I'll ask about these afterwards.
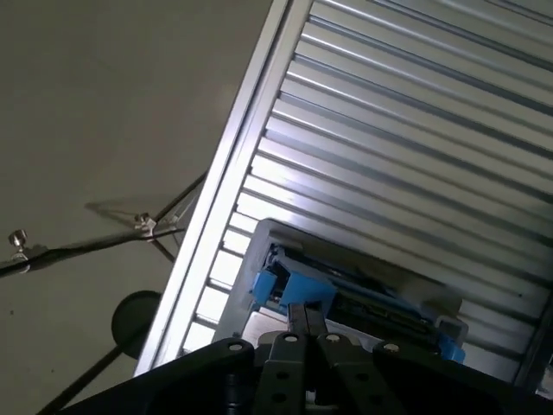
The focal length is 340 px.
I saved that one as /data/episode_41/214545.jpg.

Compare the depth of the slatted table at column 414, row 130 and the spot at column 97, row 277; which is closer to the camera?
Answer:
the slatted table at column 414, row 130
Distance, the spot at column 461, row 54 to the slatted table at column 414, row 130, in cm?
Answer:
8.9 cm
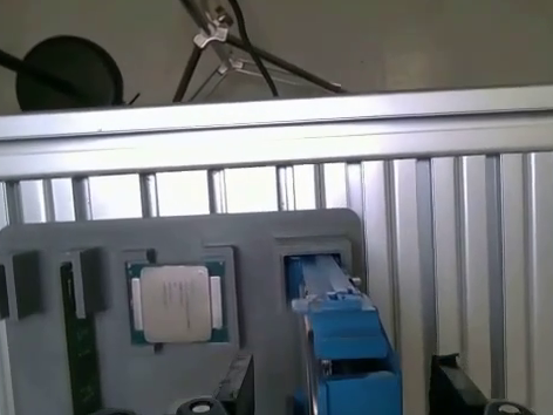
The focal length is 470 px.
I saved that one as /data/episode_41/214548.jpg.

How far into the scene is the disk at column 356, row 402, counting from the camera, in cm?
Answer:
11.2 cm
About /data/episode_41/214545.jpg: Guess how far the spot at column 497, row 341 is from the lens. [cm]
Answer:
34.5 cm
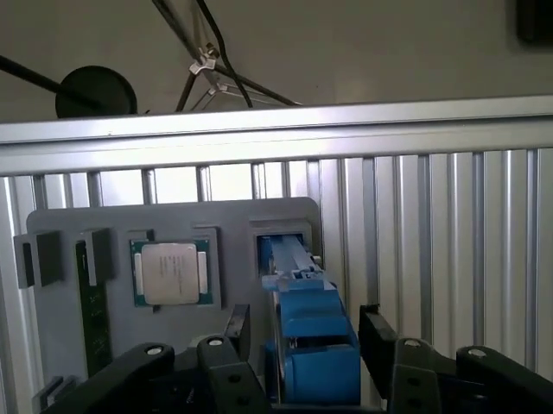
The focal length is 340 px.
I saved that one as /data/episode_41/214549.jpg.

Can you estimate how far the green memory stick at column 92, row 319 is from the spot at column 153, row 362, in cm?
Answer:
15.4 cm
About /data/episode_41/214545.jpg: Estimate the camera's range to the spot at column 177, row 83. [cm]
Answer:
118.5 cm
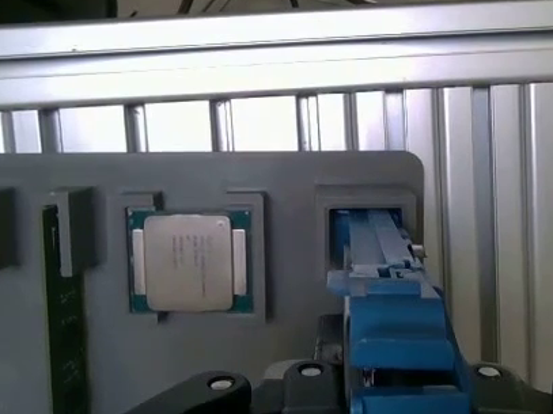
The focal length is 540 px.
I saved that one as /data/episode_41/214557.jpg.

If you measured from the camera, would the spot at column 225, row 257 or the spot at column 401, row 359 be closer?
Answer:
the spot at column 401, row 359
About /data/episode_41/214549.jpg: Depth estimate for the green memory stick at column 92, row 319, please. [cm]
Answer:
22.9 cm
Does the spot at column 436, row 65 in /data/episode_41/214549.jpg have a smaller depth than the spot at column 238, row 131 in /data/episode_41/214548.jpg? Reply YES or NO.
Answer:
NO
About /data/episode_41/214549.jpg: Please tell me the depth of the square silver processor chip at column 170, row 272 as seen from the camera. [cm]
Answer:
23.0 cm
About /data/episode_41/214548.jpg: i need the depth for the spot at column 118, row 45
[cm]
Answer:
111.1 cm
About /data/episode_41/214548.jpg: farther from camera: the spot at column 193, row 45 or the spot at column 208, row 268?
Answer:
the spot at column 193, row 45
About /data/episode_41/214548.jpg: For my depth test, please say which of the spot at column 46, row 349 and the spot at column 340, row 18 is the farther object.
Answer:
the spot at column 340, row 18
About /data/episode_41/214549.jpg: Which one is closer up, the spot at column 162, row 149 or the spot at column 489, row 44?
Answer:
the spot at column 162, row 149
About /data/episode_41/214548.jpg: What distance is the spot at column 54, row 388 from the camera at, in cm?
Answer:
26.3 cm
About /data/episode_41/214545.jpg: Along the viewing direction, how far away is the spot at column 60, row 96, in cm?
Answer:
122.9 cm
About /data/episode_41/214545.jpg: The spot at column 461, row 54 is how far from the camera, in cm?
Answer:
34.0 cm
